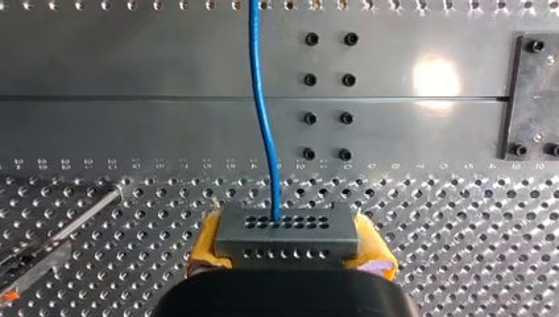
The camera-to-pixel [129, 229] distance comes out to 353 mm.
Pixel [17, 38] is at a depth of 311 mm.
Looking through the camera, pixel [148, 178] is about 342 mm away.
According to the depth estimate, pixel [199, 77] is 318 mm from the camera.
